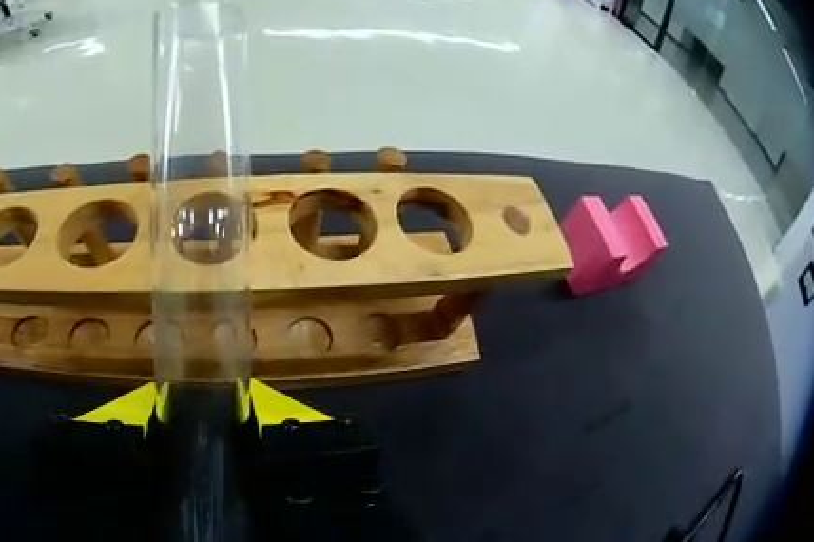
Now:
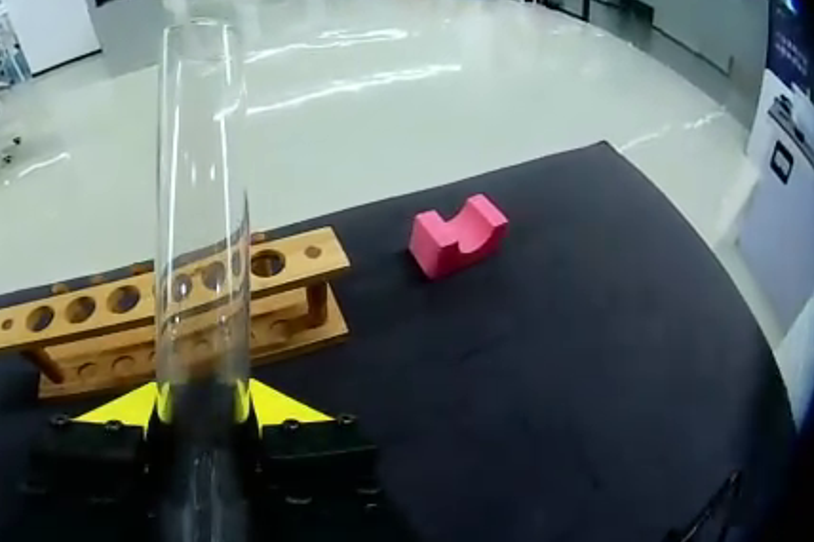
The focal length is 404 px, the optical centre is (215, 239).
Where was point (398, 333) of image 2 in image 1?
[528, 369]
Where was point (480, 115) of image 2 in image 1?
[538, 100]
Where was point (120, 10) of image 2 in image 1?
out of view
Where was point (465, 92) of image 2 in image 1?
[526, 73]
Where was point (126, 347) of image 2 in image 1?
[98, 302]
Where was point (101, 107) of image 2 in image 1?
out of view
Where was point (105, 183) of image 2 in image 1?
[132, 72]
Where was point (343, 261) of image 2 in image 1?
[558, 255]
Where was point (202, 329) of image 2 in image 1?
moved
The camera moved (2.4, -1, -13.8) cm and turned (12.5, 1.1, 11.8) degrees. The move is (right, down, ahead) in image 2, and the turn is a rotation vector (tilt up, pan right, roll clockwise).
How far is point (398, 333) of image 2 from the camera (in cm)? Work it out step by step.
Same point in image 1: (528, 369)
Lens distortion: too large to triangulate
Depth ≈ 26.8 cm
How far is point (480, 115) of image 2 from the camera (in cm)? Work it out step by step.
Same point in image 1: (538, 100)
Lens distortion: too large to triangulate
Depth ≈ 191.5 cm
